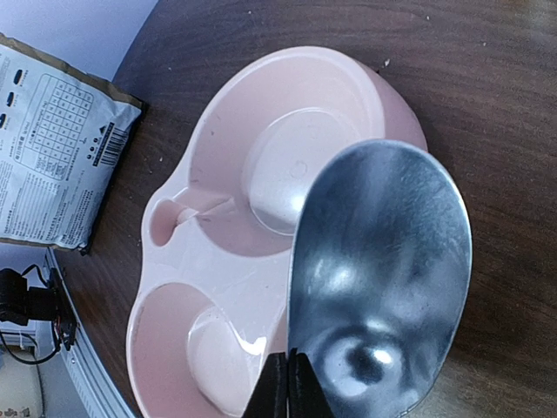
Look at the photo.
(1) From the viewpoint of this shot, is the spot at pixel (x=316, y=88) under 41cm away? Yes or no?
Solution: yes
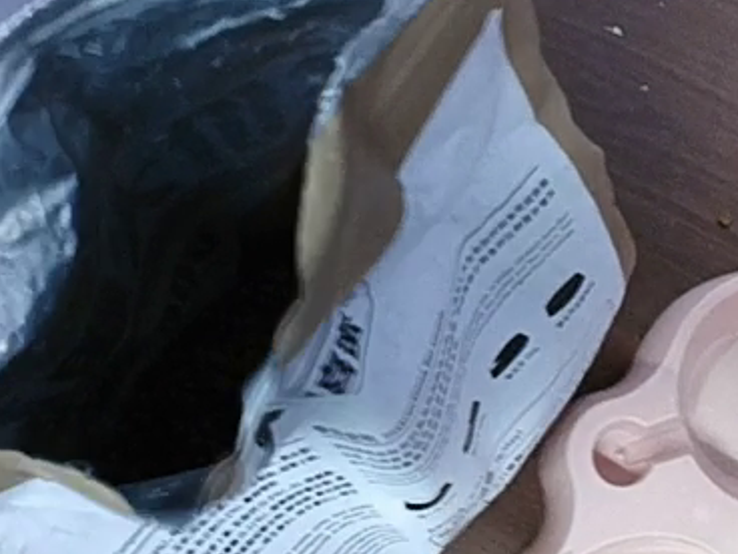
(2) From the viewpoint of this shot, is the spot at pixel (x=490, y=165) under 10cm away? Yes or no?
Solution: no
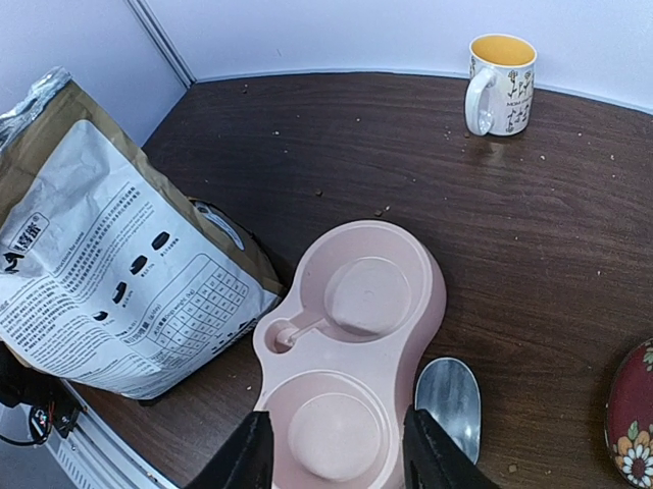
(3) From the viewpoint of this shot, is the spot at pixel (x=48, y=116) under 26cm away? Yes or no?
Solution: yes
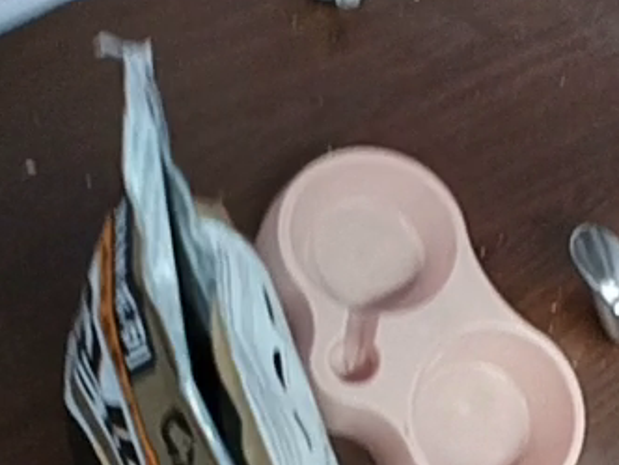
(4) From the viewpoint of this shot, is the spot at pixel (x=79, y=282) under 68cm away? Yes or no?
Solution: yes
